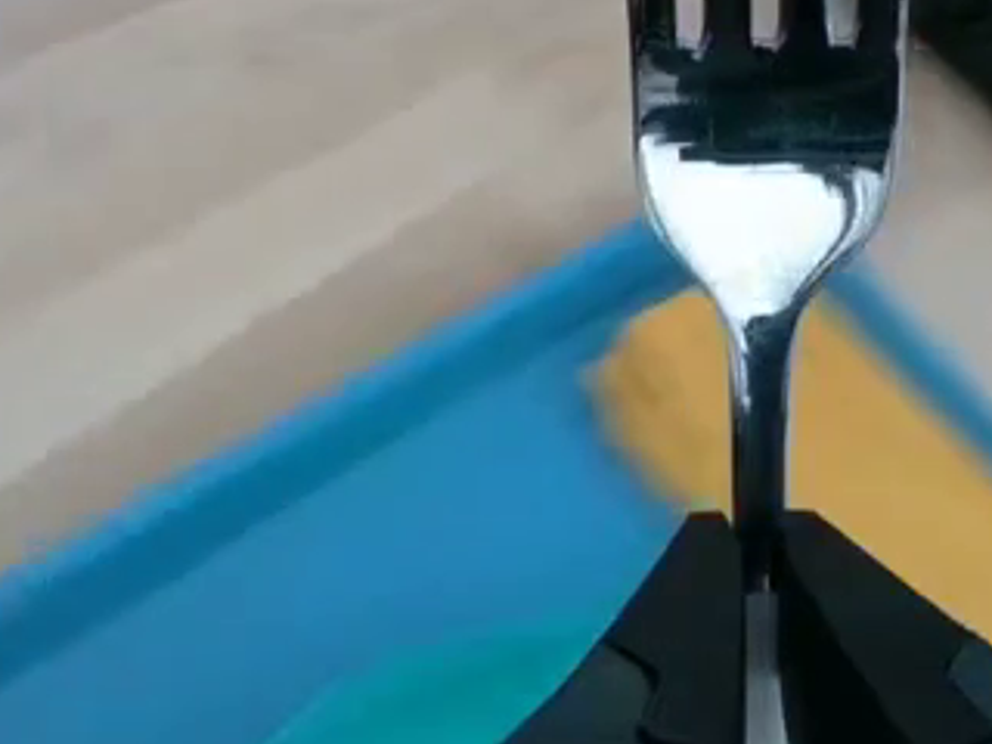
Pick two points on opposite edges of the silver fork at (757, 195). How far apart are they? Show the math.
Real size ≈ 2.3 cm
Edges: (643, 195), (885, 195)
Size in the image = 885 − 643 = 242 px
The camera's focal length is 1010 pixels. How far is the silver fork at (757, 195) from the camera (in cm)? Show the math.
Depth = focal length × real size ÷ size in the image = 1010 × 2.3 ÷ 242 = 9.6 cm
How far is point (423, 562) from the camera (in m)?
0.338
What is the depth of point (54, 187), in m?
0.357
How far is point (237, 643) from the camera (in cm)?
30.6
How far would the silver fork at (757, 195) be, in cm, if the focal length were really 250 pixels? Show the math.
Depth = focal length × real size ÷ size in the image = 250 × 2.3 ÷ 242 = 2.4 cm
